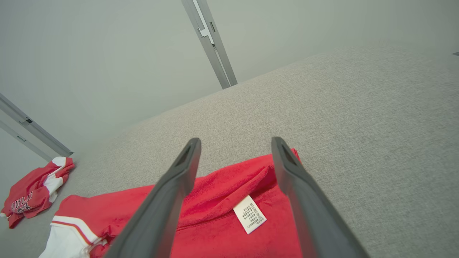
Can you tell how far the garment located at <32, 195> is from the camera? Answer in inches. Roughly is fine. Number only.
15
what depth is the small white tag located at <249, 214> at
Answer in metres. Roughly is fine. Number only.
0.19
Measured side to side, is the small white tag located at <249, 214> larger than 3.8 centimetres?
No
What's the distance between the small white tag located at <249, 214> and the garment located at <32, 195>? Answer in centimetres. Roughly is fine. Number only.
52
